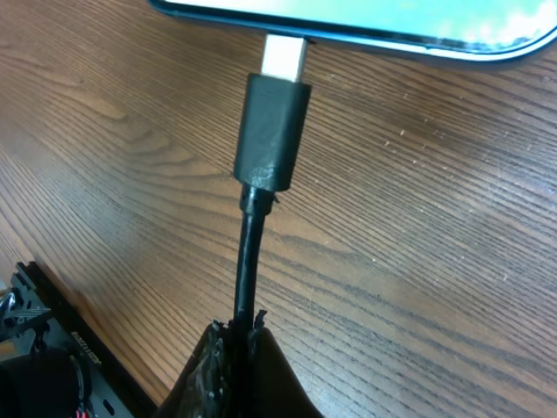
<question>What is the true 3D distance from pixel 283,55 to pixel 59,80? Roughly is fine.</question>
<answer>43 centimeters</answer>
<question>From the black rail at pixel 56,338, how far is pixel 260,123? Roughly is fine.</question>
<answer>36 centimeters</answer>
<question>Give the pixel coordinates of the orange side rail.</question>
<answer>no orange side rail in view</answer>
